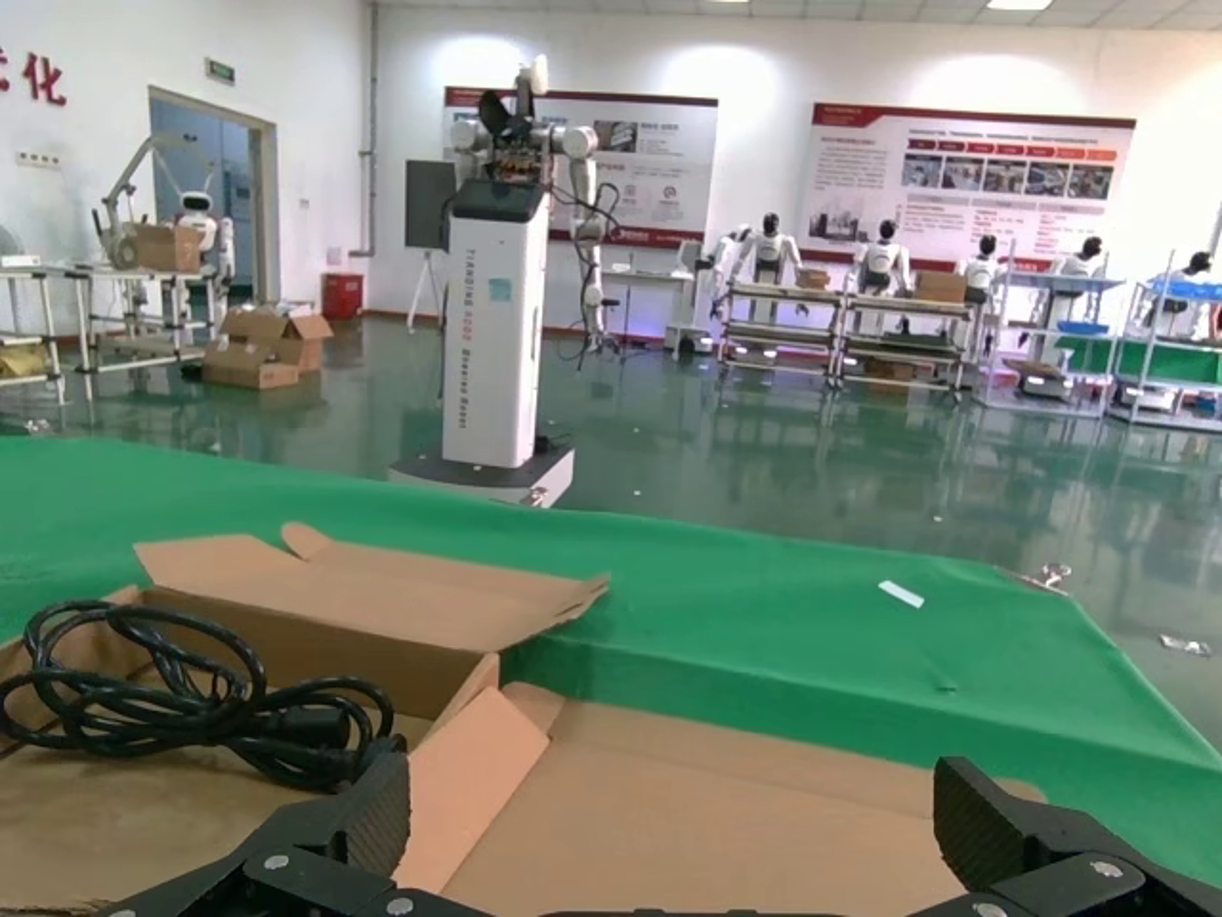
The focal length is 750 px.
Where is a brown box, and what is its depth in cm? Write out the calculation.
Pixel: (167, 249)
Opposite edges: (136, 248), (199, 248)
Size in pixels = 199 − 136 = 63 px
Physical size ≈ 37.2 cm
Distance = focal length × physical size / size in pixels = 750 × 37.2 / 63 = 442.9 cm
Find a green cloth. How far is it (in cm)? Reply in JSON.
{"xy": [732, 629], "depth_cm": 58.7}
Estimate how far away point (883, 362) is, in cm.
591.5
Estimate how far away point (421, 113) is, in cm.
657.8
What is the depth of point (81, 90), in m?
4.690
